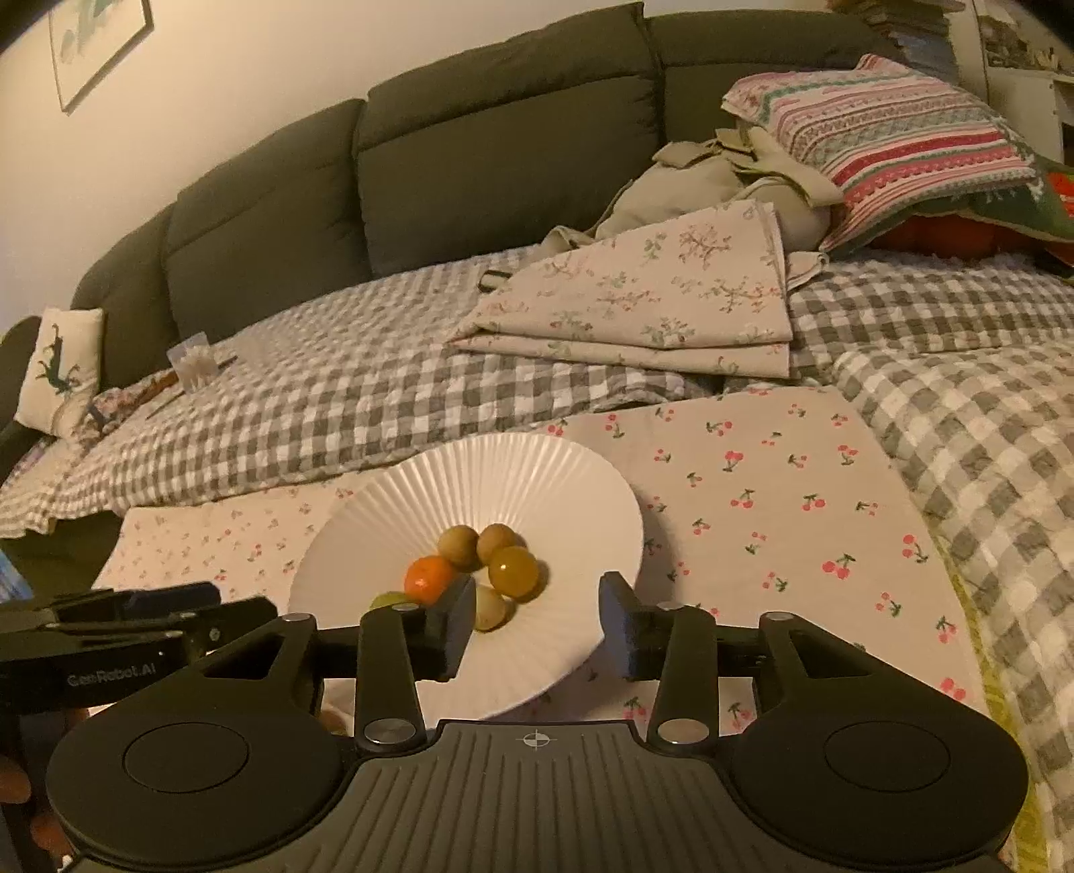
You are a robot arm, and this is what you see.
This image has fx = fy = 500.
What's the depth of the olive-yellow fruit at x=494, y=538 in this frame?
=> The olive-yellow fruit at x=494, y=538 sits about 29.4 cm away.
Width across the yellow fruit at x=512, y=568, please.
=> That'd be about 2.8 cm.
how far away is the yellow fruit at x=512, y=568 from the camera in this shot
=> 26.6 cm.
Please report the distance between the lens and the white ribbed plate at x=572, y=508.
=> The depth is 29.8 cm.
